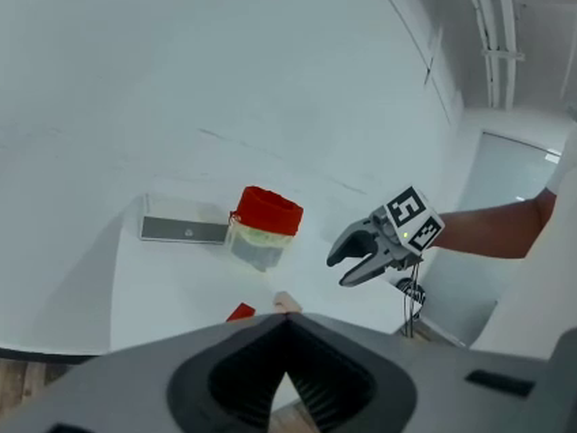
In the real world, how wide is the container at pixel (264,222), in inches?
~6.8 in
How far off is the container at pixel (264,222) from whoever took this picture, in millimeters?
~500 mm
